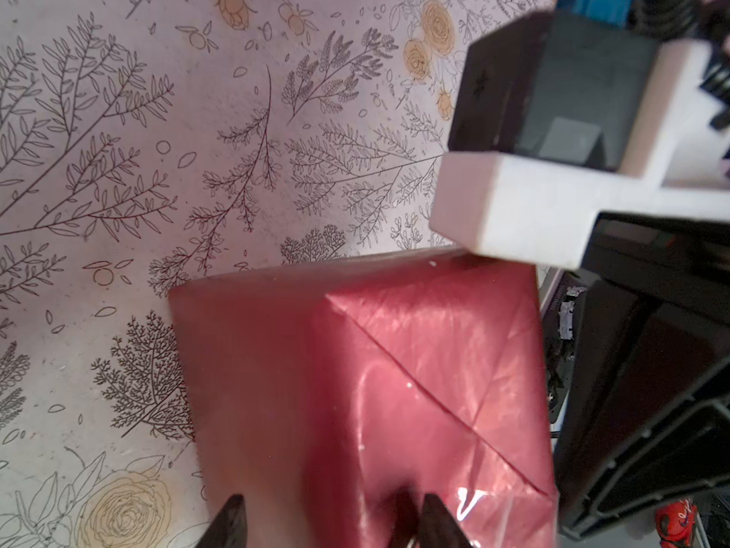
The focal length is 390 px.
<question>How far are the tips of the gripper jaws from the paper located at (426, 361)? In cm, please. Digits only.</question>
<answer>4.3</answer>
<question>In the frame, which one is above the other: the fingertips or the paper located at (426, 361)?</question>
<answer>the paper located at (426, 361)</answer>
